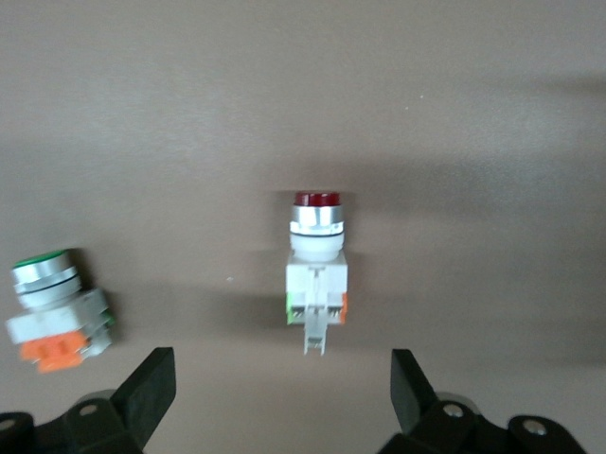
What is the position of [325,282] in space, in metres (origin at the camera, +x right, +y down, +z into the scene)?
(0.010, 0.026, 0.185)

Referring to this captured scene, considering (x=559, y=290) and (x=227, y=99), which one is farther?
(x=559, y=290)

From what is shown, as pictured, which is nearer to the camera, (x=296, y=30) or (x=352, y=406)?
(x=296, y=30)

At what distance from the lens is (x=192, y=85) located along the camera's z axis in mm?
198

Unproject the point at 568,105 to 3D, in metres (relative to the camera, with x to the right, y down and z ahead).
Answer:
(0.144, -0.069, 0.199)

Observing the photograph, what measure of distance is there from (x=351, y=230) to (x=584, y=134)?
0.14 m

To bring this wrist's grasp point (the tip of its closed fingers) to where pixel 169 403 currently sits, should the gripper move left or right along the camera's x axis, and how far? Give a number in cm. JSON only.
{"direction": "left", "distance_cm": 4.4}

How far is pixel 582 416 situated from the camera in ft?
0.78

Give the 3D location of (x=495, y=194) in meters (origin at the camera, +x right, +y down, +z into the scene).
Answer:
(0.109, -0.021, 0.209)

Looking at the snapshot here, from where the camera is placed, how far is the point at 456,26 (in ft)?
0.63

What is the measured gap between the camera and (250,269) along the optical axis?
0.22 m

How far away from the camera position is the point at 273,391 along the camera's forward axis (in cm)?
23.6

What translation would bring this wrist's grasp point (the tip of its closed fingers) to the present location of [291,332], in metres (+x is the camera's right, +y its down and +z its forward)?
(0.001, 0.001, 0.063)

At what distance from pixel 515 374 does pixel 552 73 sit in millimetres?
180

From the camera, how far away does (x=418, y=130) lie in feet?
0.66

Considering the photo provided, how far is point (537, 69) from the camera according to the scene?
0.20 m

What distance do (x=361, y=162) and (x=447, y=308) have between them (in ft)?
0.34

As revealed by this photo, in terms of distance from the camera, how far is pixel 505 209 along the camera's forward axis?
0.692ft

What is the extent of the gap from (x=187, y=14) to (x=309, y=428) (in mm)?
258

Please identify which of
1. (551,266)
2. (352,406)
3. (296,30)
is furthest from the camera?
(352,406)

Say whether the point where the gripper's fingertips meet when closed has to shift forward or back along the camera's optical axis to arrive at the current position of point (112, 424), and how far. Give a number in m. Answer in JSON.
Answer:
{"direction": "back", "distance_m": 0.067}

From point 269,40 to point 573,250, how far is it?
0.21 m

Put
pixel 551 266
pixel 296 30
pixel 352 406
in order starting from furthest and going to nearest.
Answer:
1. pixel 352 406
2. pixel 551 266
3. pixel 296 30

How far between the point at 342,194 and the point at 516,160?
0.10 metres

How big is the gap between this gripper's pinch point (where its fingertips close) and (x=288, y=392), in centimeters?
8.3

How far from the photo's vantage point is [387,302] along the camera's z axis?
0.732 feet

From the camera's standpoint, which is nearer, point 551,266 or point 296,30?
point 296,30
